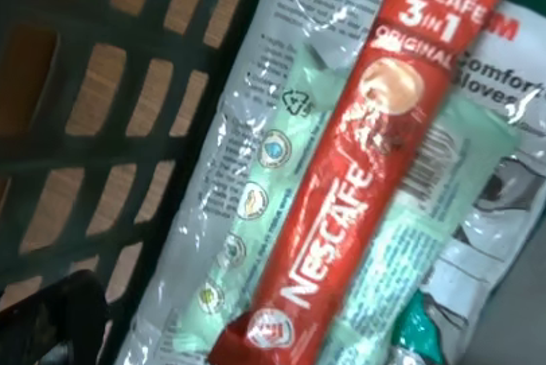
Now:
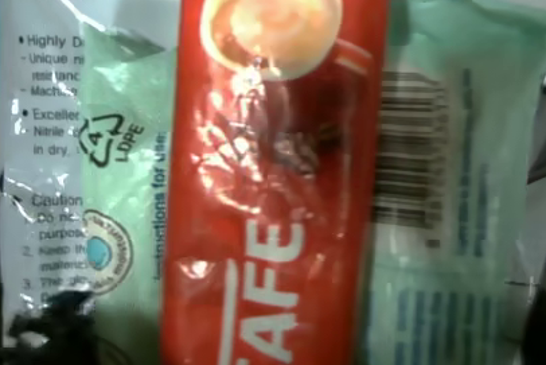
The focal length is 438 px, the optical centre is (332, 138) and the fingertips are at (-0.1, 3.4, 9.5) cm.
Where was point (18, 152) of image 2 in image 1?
[236, 93]
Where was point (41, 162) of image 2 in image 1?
[247, 102]
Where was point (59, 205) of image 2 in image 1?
[244, 128]
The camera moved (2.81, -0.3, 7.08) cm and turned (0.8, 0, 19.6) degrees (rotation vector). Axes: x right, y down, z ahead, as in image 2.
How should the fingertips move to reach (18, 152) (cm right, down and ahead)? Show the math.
In image 1: (236, 93)
Lens distortion: small
Without the rotation = (236, 93) rotated by (-0.8, 0, -19.6) degrees = (228, 134)
Shift in x = 228 - 18 = 210 px
Pixels from centre = 228 - 332 = -104 px
Depth = (focal length * move right - pixels from centre * move ahead) / shift = (438 * 2.81 - (-104) * 7.08) / 210 = (1230.78 - (-736.32)) / 210 = 1967.1 / 210 = 9.4 cm
Right of the camera = (x - centre x) * depth / focal length = (18 - 332) * 9.4 / 438 = -6.7 cm
Down from the camera = (y - centre y) * depth / focal length = (152 - 138) * 9.4 / 438 = 0.3 cm
Offset = (right, down, depth) - fingertips = (-6.7, 0.3, 9.4) - (-0.1, 3.4, 9.5) = (-6.6, -3.1, -0.1) cm
Between the fingers? no
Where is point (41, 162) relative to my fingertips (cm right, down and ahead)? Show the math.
In image 1: (247, 102)
Lens distortion: small
Without the rotation = (247, 102) rotated by (-0.8, 0, -19.6) degrees = (241, 139)
Shift in x = 241 - 41 = 200 px
Pixels from centre = 241 - 332 = -91 px
Depth = (focal length * move right - pixels from centre * move ahead) / shift = (438 * 2.81 - (-91) * 7.08) / 200 = (1230.78 - (-644.28)) / 200 = 1875.06 / 200 = 9.4 cm
Right of the camera = (x - centre x) * depth / focal length = (41 - 332) * 9.4 / 438 = -6.2 cm
Down from the camera = (y - centre y) * depth / focal length = (162 - 138) * 9.4 / 438 = 0.5 cm
Offset = (right, down, depth) - fingertips = (-6.2, 0.5, 9.4) - (-0.1, 3.4, 9.5) = (-6.1, -2.9, -0.1) cm
Between the fingers? no
